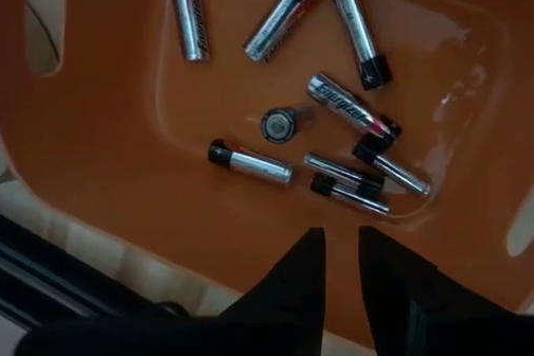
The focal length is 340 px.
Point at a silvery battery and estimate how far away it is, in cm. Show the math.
Location: (189, 6)
Edges: (178, 27), (204, 22)
Size in the image = √((204 − 178)² + (27 − 22)²) = 26 px
Physical size ≈ 1.3 cm
Depth = focal length × physical size / size in the image = 340 × 1.3 / 26 = 17.0 cm
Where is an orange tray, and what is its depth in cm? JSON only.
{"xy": [516, 61], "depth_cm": 14.7}
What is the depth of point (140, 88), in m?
0.189
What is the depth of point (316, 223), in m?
0.187
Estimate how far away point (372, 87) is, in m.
0.157
